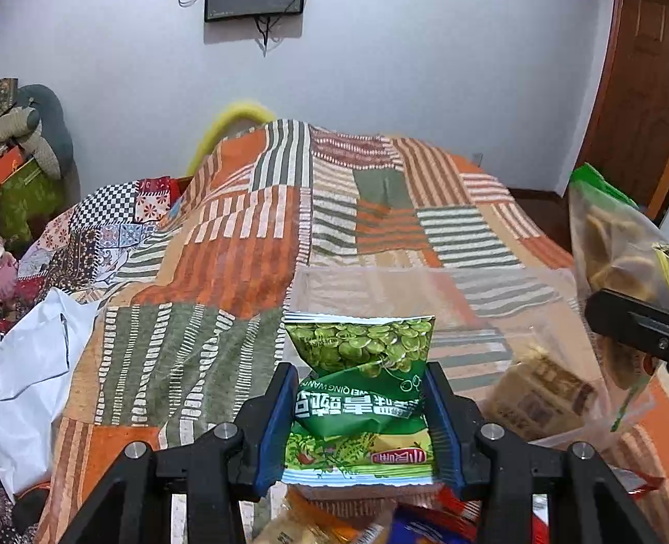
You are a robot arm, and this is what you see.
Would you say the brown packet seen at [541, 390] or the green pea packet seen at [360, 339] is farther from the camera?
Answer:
brown packet
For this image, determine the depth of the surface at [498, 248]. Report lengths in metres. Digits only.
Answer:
0.457
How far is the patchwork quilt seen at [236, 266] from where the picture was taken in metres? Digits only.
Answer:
0.388
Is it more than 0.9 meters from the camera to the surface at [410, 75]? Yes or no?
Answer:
yes
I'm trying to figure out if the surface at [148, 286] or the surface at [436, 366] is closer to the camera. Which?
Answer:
surface at [436, 366]
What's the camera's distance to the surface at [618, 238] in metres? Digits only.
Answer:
0.084
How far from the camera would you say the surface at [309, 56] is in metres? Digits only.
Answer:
1.141
